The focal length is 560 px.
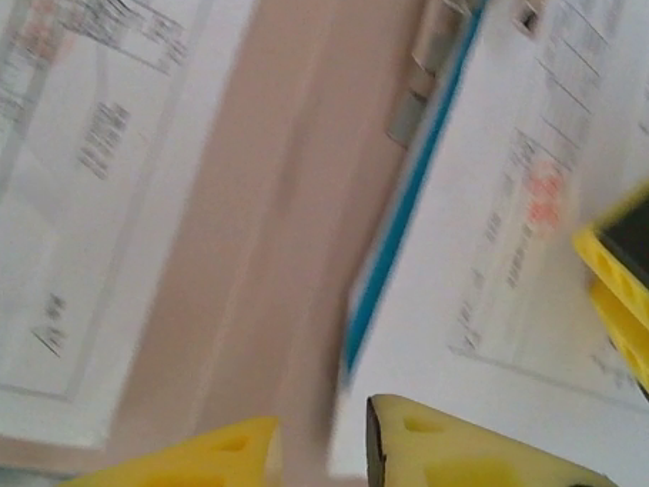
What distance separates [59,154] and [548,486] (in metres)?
0.117

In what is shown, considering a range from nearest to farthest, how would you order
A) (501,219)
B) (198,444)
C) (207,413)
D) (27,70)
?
1. (198,444)
2. (27,70)
3. (207,413)
4. (501,219)

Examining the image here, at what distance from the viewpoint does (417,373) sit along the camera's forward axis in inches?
6.90

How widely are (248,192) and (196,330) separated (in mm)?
38

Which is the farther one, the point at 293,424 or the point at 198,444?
the point at 293,424

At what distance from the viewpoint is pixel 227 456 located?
7.5 centimetres

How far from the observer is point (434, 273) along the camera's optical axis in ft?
0.574

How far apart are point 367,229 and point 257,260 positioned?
0.034 m

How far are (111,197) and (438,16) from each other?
10.9cm

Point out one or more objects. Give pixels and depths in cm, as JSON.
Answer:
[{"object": "folder", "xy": [280, 204], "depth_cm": 15.2}]

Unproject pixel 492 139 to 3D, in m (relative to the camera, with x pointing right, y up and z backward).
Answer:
(0.054, 0.034, -0.180)

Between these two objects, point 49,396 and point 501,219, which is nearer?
point 49,396

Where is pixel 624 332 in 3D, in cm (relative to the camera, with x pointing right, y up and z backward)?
(9.6, -2.8, -18.0)

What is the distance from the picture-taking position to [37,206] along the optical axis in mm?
126

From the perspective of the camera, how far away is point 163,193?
0.138m

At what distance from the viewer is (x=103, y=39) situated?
0.424ft

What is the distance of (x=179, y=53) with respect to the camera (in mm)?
137

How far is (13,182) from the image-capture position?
12.4 centimetres
